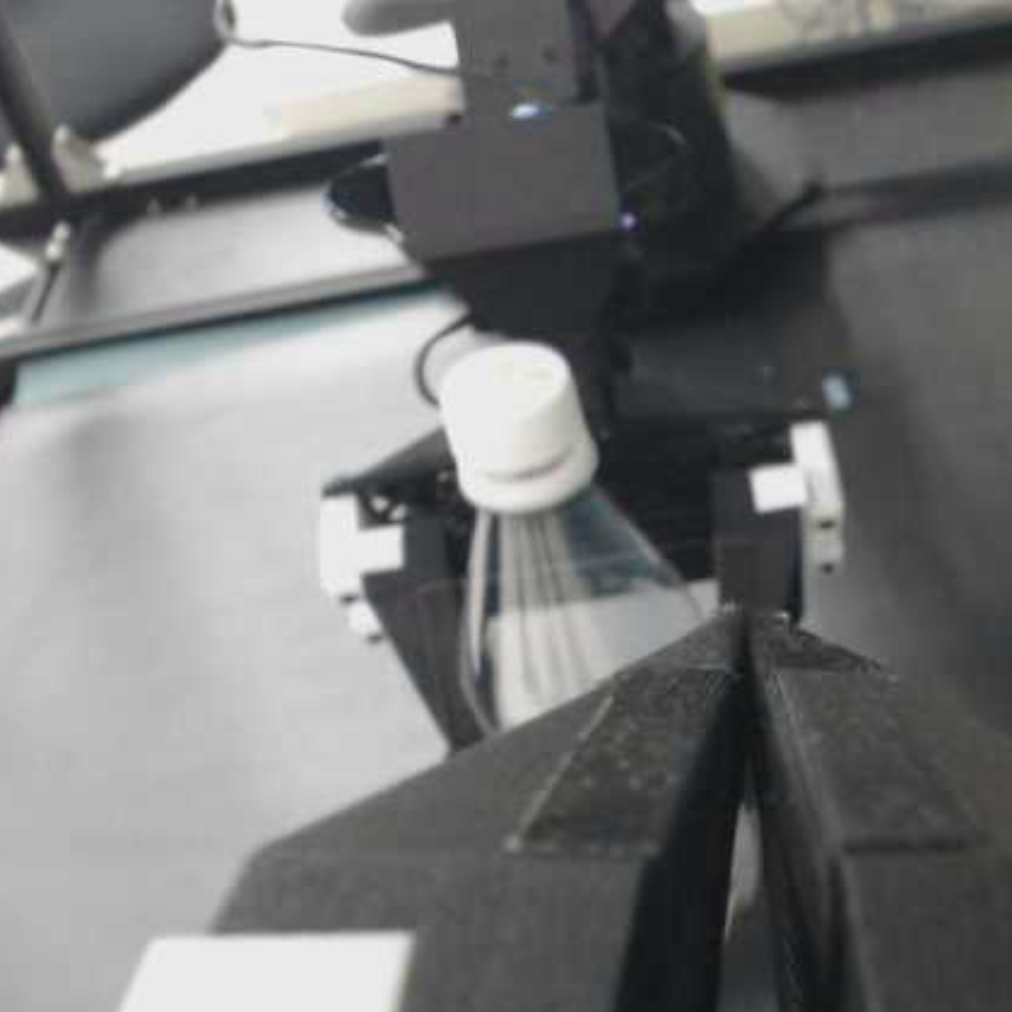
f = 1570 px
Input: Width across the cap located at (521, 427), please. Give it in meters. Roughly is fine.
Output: 0.03 meters.
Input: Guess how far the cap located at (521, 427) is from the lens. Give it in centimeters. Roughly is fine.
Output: 35 centimeters.
